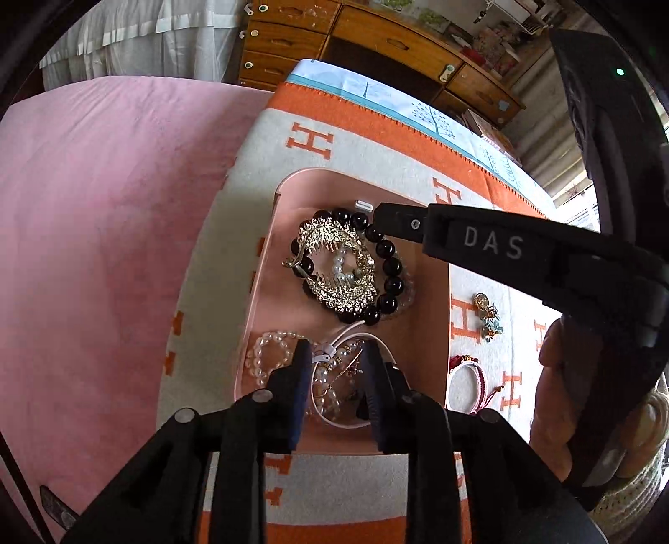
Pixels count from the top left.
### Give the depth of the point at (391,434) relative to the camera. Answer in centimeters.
6.2 cm

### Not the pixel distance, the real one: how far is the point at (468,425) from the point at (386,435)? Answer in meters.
0.027 m

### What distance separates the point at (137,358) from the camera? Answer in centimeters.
22.8 cm

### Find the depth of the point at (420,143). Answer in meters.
0.298 m

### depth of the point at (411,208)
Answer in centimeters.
12.0 cm

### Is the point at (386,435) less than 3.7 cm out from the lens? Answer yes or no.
no

